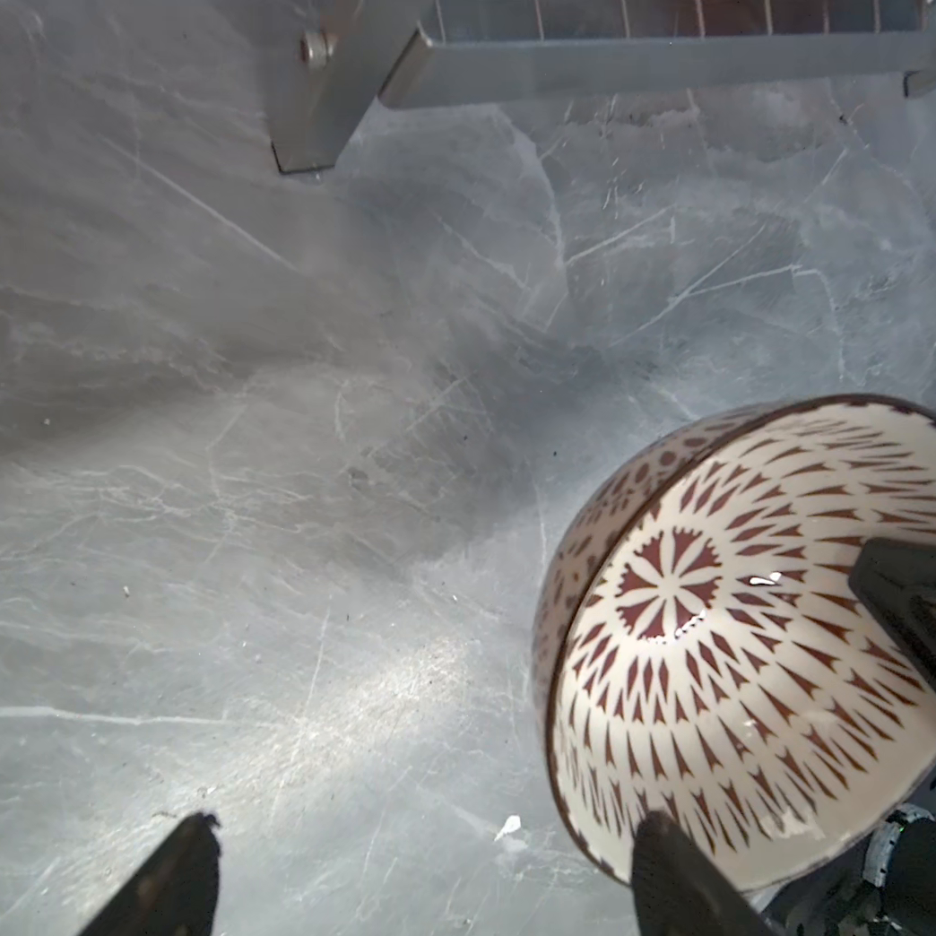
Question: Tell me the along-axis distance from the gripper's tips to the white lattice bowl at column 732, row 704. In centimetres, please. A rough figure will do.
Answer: About 7 cm.

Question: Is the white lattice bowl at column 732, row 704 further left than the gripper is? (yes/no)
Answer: No.

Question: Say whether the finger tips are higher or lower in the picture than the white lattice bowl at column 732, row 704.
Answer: Lower.

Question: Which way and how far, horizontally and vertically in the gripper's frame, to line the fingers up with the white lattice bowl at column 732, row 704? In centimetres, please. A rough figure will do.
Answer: Right by 9 cm / down by 4 cm.

